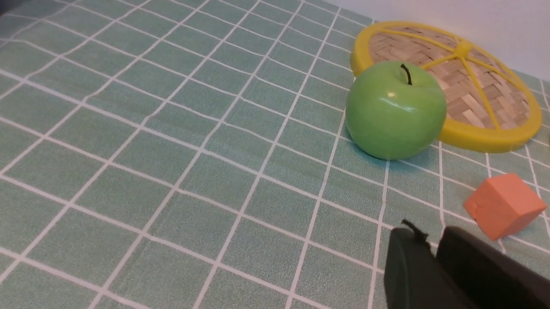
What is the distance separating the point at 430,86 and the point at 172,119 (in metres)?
0.20

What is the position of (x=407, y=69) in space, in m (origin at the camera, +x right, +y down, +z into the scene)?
(0.104, -0.072, 0.309)

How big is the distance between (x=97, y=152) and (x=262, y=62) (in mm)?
190

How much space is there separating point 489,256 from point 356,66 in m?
0.34

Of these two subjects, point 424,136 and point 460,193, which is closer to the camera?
point 424,136

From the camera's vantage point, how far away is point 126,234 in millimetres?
227

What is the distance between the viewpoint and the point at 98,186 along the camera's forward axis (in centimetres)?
24.3

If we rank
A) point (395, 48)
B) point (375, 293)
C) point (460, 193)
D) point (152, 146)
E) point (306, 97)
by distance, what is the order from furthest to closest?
point (395, 48) → point (306, 97) → point (460, 193) → point (152, 146) → point (375, 293)

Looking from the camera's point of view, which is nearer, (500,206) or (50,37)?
(500,206)

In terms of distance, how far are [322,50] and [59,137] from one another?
28.5 centimetres

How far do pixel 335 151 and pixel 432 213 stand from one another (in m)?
0.09

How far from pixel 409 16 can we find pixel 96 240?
0.47 meters

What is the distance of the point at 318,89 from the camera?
381 millimetres

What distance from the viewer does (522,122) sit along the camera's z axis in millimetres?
399

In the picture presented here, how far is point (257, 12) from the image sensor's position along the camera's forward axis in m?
0.46

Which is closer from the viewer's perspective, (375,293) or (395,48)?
(375,293)

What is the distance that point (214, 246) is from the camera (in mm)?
236

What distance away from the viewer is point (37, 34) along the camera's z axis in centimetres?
33.0

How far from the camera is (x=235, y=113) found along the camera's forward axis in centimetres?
32.5

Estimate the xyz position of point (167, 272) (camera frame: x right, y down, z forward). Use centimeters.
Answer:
(-6.1, 6.3, 21.7)

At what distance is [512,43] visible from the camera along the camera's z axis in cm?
51.2

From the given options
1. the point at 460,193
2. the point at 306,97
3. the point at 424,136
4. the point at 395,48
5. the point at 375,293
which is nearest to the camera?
the point at 375,293

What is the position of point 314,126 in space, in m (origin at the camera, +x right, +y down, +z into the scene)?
(0.032, -0.029, 0.340)
